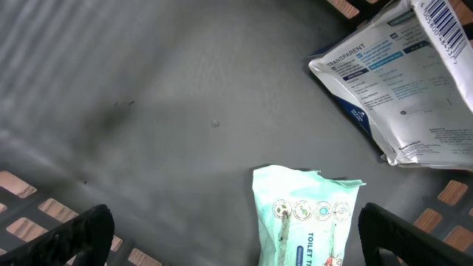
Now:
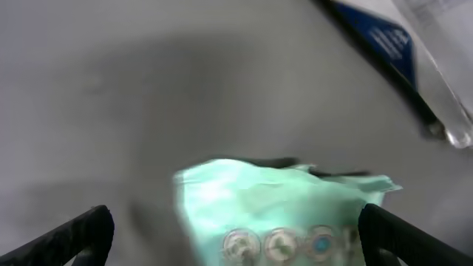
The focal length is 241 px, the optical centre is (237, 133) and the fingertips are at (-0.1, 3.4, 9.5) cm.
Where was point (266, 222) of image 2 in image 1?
[295, 197]
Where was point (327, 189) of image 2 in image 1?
[328, 183]
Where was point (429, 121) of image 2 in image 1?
[381, 153]
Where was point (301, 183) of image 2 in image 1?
[314, 179]
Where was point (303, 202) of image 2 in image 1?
[315, 189]
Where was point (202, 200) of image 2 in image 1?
[263, 185]
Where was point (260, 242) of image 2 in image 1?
[291, 207]
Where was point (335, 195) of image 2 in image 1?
[331, 187]
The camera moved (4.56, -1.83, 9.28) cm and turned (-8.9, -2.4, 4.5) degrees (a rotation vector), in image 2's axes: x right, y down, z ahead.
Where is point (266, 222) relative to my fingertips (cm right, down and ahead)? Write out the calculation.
Same point in image 1: (295, 197)
Lens distortion: small
Without the rotation = (295, 197) rotated by (8.9, 2.4, -4.5) degrees = (307, 154)
Shift in y = 154 - 222 = -68 px
Pixels from centre = 154 - 133 = 21 px
Depth = (focal length · move down - pixels from centre · move ahead) / shift = (241 · (-1.83) - 21 · 9.28) / (-68) = (-441.03 - 194.88) / (-68) = -635.91 / (-68) = 9.4 cm
Right of the camera = (x - centre x) · depth / focal length = (266 - 237) · 9.4 / 241 = 1.1 cm
Down from the camera = (y - centre y) · depth / focal length = (222 - 133) · 9.4 / 241 = 3.5 cm
From the fingertips = (right, down, depth) - fingertips = (1.1, 3.5, 9.4) - (-0.1, 3.4, 9.5) = (1.2, 0.1, -0.1) cm
Would closing now pinch that exact spot? yes
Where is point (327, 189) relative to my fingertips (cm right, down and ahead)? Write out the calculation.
Same point in image 1: (328, 183)
Lens distortion: small
Without the rotation = (328, 183) rotated by (8.9, 2.4, -4.5) degrees = (340, 138)
Shift in y = 138 - 189 = -51 px
Pixels from centre = 138 - 133 = 5 px
Depth = (focal length · move down - pixels from centre · move ahead) / shift = (241 · (-1.83) - 5 · 9.28) / (-51) = (-441.03 - 46.4) / (-51) = -487.43 / (-51) = 9.6 cm
Right of the camera = (x - centre x) · depth / focal length = (327 - 237) · 9.6 / 241 = 3.6 cm
Down from the camera = (y - centre y) · depth / focal length = (189 - 133) · 9.6 / 241 = 2.2 cm
From the fingertips = (right, down, depth) - fingertips = (3.6, 2.2, 9.6) - (-0.1, 3.4, 9.5) = (3.7, -1.2, 0.1) cm
Would closing now pinch that exact spot? maybe
